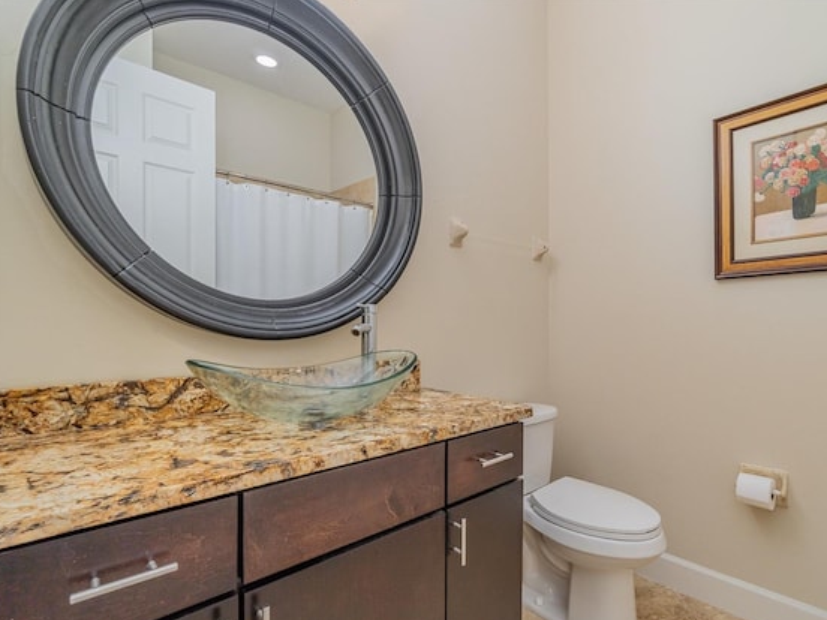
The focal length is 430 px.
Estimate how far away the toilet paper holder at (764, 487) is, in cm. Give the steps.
Endpoints: (734, 487), (788, 487)
True size ≈ 18.8 cm
Size in the image = 788 − 734 = 54 px
Distance = focal length × true size / size in the image = 430 × 18.8 / 54 = 149.7 cm
